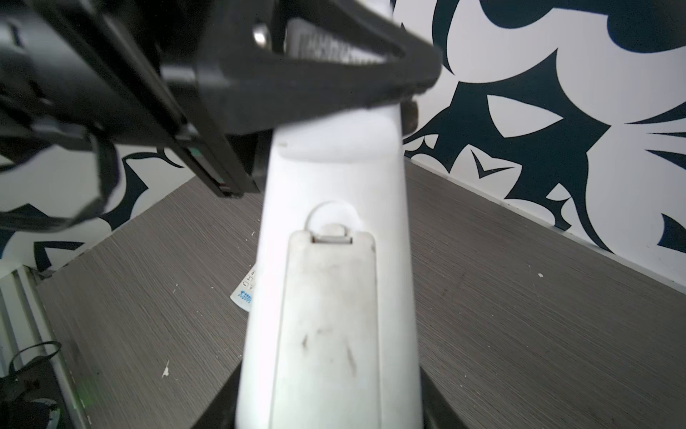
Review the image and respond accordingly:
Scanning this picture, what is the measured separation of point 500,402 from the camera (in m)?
0.323

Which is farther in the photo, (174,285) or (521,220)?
(521,220)

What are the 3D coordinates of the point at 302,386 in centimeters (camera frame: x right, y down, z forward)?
(-0.6, 3.5, 5.3)

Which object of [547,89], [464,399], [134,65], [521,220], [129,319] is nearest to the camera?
[134,65]

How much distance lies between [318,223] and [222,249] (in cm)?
46.5

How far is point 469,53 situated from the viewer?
1.388 feet

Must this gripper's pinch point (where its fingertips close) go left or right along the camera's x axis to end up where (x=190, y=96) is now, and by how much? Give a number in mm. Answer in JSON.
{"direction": "left", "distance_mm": 36}

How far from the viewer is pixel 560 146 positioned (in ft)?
1.361

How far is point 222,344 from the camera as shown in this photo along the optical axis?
0.383 meters

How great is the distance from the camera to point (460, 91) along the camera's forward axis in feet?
1.531

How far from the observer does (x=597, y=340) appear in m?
0.358

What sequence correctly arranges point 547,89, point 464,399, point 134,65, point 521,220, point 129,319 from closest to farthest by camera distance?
point 134,65, point 464,399, point 547,89, point 129,319, point 521,220

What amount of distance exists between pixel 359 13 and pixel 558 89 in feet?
1.542

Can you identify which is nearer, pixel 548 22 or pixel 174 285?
pixel 548 22

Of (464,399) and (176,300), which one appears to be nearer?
(464,399)

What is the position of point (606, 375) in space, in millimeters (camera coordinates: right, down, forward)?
(387, 205, 333)

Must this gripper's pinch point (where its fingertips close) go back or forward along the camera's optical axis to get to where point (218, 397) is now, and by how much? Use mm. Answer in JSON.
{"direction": "back", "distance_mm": 35}

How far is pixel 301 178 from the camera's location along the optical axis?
75 millimetres

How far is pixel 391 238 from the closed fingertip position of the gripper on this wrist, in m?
0.055

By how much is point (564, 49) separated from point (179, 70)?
514mm

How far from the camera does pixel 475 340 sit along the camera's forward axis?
1.197ft

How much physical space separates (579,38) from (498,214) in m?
0.275

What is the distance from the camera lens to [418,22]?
446 mm

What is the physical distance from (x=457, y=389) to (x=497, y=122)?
435 mm

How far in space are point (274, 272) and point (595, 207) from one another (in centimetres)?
61.8

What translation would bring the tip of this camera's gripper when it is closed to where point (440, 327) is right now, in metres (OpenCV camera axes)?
(0.179, 0.112, 0.284)

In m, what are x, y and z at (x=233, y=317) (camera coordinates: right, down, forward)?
(-0.159, 0.158, 0.406)
